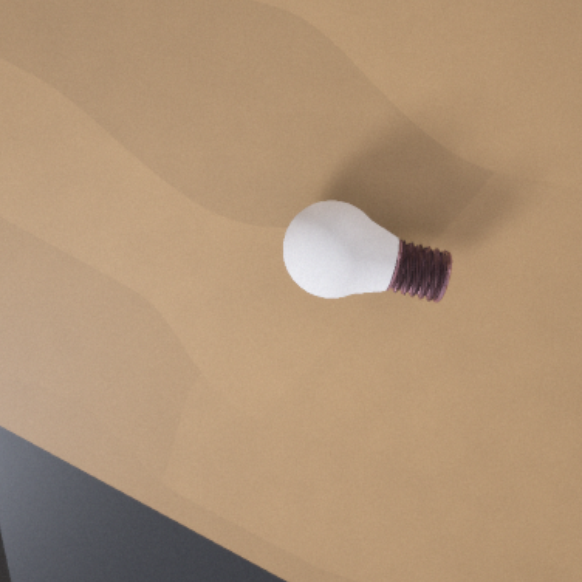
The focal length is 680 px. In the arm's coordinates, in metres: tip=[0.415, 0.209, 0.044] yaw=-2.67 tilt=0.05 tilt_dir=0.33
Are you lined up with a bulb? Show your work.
Bulb: at (359, 256)
Where the gripper would land: (332, 238)
Gap right in the image ~ 0.007 m
Gap up in the image ~ -0.006 m
Image right, in the arm's axes = (cos(yaw), sin(yaw)) = (cos(-2.67), sin(-2.67)) = (-0.891, -0.454)
Image up, in the arm's axes = (-sin(yaw), cos(yaw)) = (0.454, -0.891)
Move = gap right * image right + gap up * image up = 0.007 * (-0.891, -0.454) + (-0.006) * (0.454, -0.891) = (-0.009, 0.002) m
Goal = tip + move = (0.415, 0.209) + (-0.009, 0.002) = (0.406, 0.211) m
Length of the move = sqrt((-0.009)**2 + 0.002**2) = 0.009 m
Lined up (within 0.02 m)? 0.009 < 0.02, so yes
